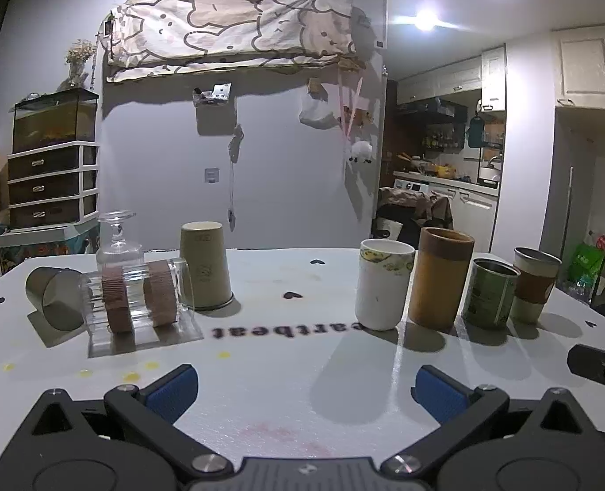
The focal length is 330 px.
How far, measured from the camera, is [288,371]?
0.980 ft

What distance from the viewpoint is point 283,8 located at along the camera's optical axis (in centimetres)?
106.3

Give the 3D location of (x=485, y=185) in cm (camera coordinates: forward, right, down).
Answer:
(206.2, 127.8, -46.0)

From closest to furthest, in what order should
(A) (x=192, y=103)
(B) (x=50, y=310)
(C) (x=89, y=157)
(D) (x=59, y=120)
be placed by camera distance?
(B) (x=50, y=310) < (D) (x=59, y=120) < (C) (x=89, y=157) < (A) (x=192, y=103)

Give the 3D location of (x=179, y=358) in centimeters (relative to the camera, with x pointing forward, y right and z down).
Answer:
(30.4, -12.5, 11.1)

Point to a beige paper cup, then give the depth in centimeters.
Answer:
[206,270], 41.2 centimeters

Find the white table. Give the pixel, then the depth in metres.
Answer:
(272, 366), 0.306 metres

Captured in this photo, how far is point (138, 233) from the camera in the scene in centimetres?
120.2

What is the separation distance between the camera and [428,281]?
390 millimetres

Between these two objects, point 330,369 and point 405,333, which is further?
point 405,333

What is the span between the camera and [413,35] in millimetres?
1977

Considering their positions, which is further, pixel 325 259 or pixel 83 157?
pixel 83 157

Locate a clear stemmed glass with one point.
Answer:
(118, 242)

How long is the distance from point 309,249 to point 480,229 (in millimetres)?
1845

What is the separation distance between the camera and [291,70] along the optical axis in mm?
1158

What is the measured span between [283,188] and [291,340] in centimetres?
98.2

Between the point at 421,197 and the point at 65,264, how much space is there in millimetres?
1420

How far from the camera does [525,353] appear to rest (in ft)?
1.09

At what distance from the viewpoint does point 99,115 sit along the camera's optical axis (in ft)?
3.45

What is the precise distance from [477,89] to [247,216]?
6.778 ft

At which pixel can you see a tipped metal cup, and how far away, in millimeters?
[53,295], 304 millimeters
